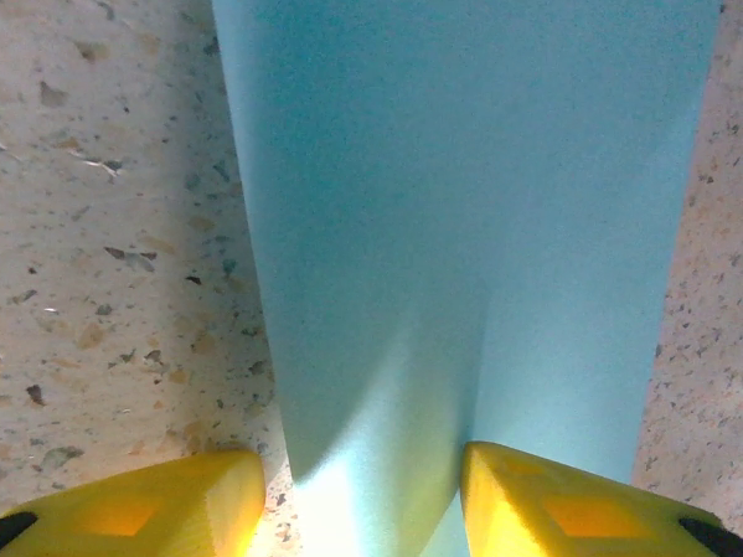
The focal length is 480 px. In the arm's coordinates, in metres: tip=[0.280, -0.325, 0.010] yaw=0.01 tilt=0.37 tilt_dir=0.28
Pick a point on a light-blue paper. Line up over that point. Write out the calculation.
Light-blue paper: pixel (463, 160)
Where the gripper would land: (352, 466)
Error right in the image ≈ 0.020 m
Error up in the image ≈ 0.057 m
Image right, in the arm's axes = (cos(yaw), sin(yaw)) = (cos(0.01), sin(0.01)) = (1.000, 0.010)
Image up, in the arm's axes = (-sin(yaw), cos(yaw)) = (-0.010, 1.000)
Move = error right * image right + error up * image up = 0.020 * (1.000, 0.010) + 0.057 * (-0.010, 1.000) = (0.019, 0.057) m
New position = tip + move = (0.280, -0.325) + (0.019, 0.057) = (0.299, -0.268) m
Distance to move = sqrt(0.019^2 + 0.057^2) = 0.060 m
Lined up already (within 0.02 m)? 0.060 >= 0.02, so no
